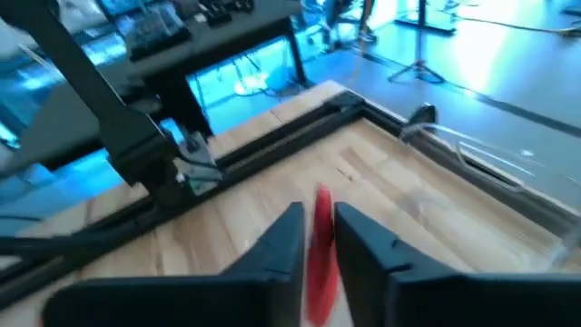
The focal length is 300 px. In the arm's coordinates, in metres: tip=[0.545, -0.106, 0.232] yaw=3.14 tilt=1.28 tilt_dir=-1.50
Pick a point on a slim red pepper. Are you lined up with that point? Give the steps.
Slim red pepper: pixel (320, 238)
Spot straight below the gripper: (325, 214)
Gap right in the image ≈ -0.003 m
Gap up in the image ≈ -0.009 m
Image right, in the arm's axes = (cos(yaw), sin(yaw)) = (cos(3.14), sin(3.14)) = (-1.000, 0.002)
Image up, in the arm's axes = (-sin(yaw), cos(yaw)) = (-0.002, -1.000)
Move = gap right × image right + gap up × image up = -0.003 × (-1.000, 0.002) + (-0.009) × (-0.002, -1.000) = (0.003, 0.009) m
New position = tip + move = (0.545, -0.106) + (0.003, 0.009) = (0.548, -0.097) m
Length of the move = √(0.003² + 0.009²) = 0.009 m
Lined up (within 0.02 m)? 0.009 < 0.02, so yes
